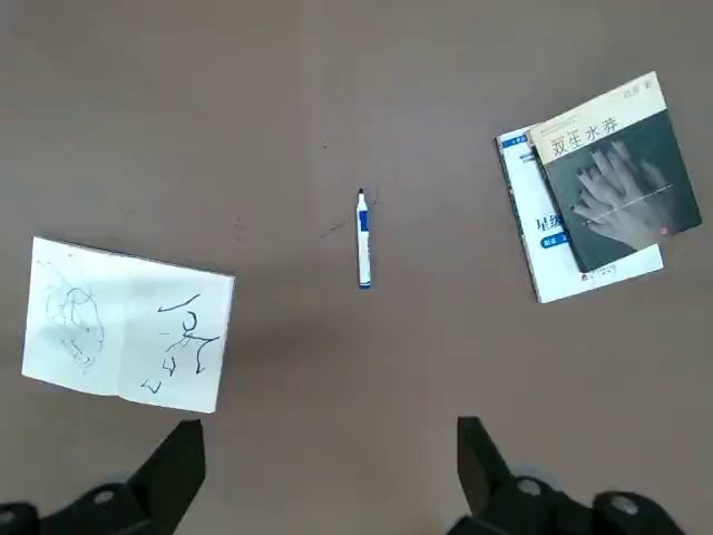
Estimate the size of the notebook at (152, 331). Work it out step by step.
Actual span ≈ 29.5 cm
Edge pixels: (27, 308), (224, 345)
Span in the image = √((224 − 27)² + (345 − 308)²) = 200 px
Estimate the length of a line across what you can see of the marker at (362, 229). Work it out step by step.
Actual span ≈ 13.7 cm
Edge pixels: (361, 188), (365, 288)
Span in the image = √((365 − 361)² + (288 − 188)²) = 100 px
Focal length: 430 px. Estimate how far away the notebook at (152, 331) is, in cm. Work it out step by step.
Depth = focal length × actual span / span in the image = 430 × 29.5 / 200 = 63.4 cm
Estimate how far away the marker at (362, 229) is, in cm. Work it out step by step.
Depth = focal length × actual span / span in the image = 430 × 13.7 / 100 = 58.9 cm
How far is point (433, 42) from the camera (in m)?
0.562
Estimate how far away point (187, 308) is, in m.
0.618
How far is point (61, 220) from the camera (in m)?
0.609
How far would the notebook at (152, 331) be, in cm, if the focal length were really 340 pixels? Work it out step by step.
Depth = focal length × actual span / span in the image = 340 × 29.5 / 200 = 50.1 cm
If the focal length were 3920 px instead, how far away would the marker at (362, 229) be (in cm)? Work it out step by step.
Depth = focal length × actual span / span in the image = 3920 × 13.7 / 100 = 537.0 cm
